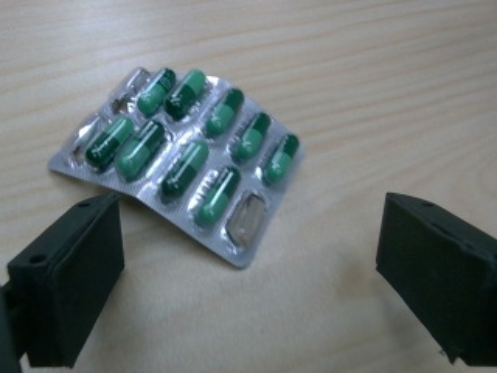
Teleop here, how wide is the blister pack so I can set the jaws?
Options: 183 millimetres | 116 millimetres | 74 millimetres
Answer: 74 millimetres
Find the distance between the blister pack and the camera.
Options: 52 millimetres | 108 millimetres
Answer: 108 millimetres
